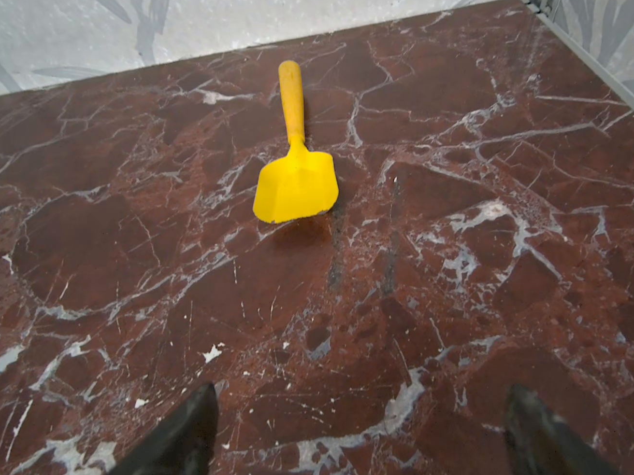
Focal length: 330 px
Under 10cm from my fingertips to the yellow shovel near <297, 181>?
no
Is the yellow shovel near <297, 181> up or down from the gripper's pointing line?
down
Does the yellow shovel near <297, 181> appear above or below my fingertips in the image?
above
